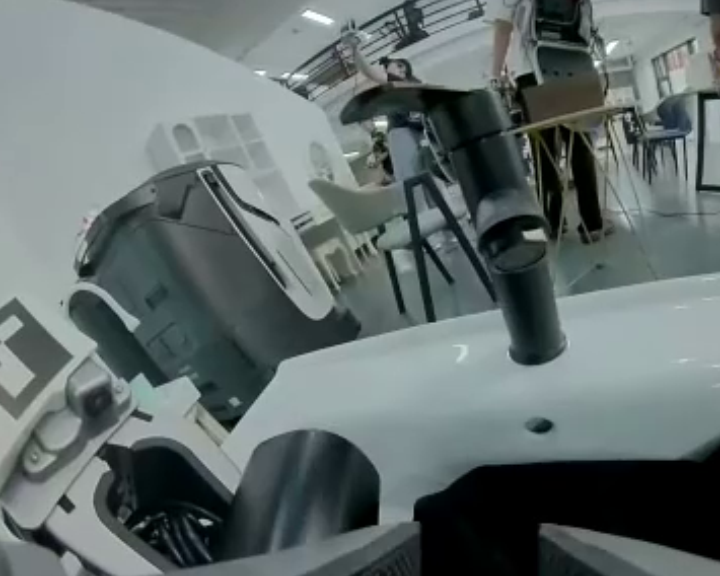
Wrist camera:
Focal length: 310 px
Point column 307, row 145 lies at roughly 352 centimeters from the camera.
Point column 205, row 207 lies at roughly 111 centimeters from the camera.
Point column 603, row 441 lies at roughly 14 centimeters from the camera.
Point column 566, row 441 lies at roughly 15 centimeters from the camera.
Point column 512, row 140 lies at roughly 15 centimeters from the camera.
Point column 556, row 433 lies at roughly 16 centimeters from the camera.
